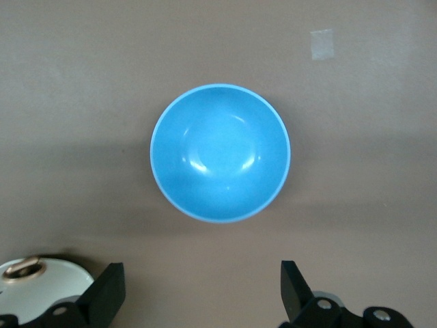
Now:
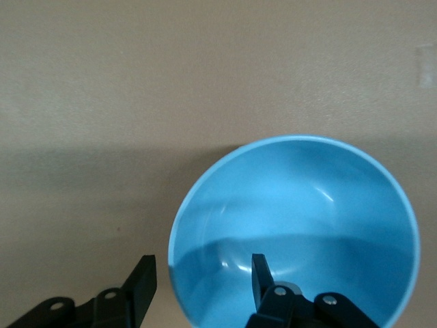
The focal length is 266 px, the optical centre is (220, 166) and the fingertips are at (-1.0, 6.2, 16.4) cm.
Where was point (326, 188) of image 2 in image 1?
[241, 116]
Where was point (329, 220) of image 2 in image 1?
[245, 137]
